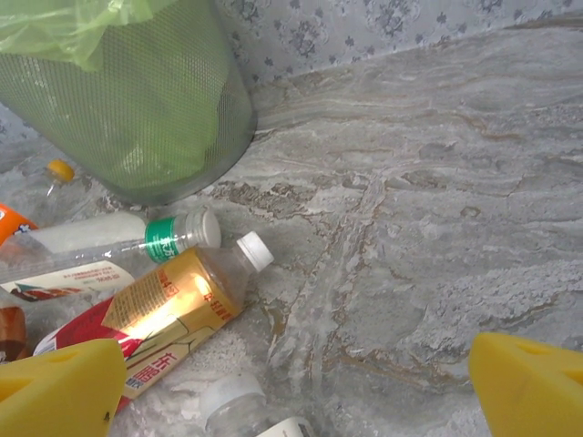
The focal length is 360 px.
- Does a leftward nudge carry the round pale green bin @ (138,109) toward the centre or away from the centre of the image?
- away from the centre
- Would you disagree or agree that, from the camera's view, the yellow-labelled white-capped bottle @ (183,305) is not on the gripper's left?
- disagree
